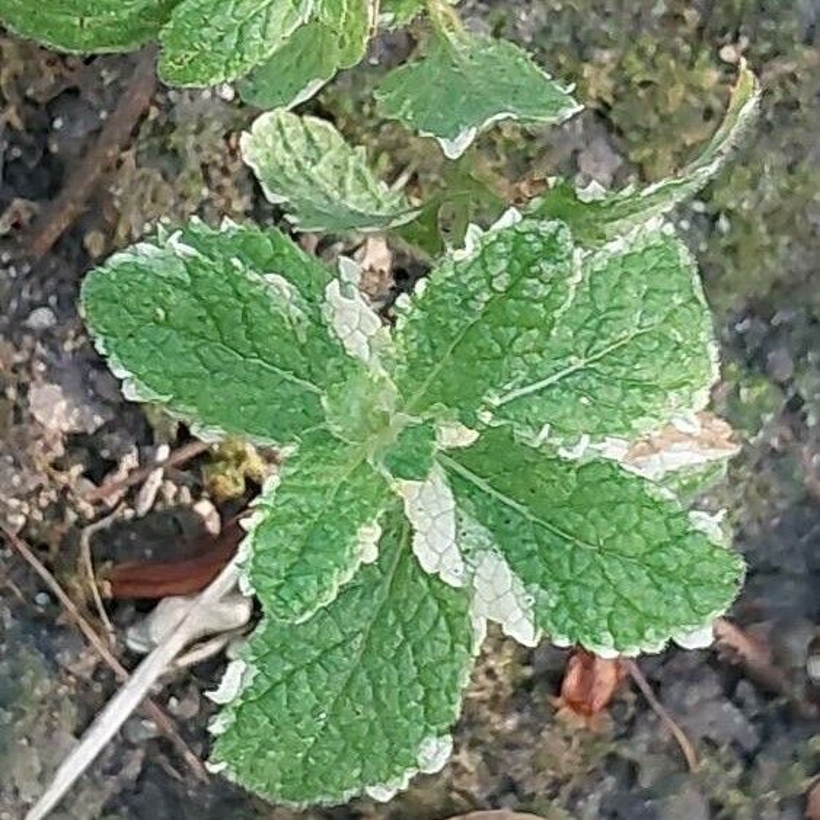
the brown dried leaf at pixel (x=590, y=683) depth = 29.5 centimeters
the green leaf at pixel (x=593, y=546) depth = 23.4 centimeters
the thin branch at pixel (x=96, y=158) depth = 29.1 centimeters
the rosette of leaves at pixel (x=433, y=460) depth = 23.7 centimeters
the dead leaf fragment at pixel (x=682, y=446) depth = 27.6 centimeters
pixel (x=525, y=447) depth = 23.8 centimeters
